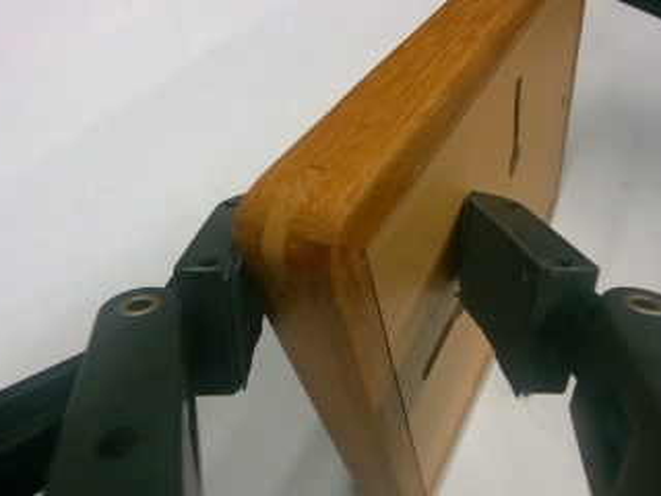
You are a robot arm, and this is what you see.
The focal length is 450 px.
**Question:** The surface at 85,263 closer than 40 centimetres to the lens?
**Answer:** Yes.

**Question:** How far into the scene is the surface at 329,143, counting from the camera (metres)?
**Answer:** It's about 0.076 metres away.

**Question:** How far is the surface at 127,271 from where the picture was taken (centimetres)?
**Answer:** Maybe 17.7 centimetres.

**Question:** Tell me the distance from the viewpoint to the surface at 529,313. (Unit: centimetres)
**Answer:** It's 7.7 centimetres away.

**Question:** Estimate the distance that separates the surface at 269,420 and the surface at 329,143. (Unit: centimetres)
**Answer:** My estimate is 11.2 centimetres.

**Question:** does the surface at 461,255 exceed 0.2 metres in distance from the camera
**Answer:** No.

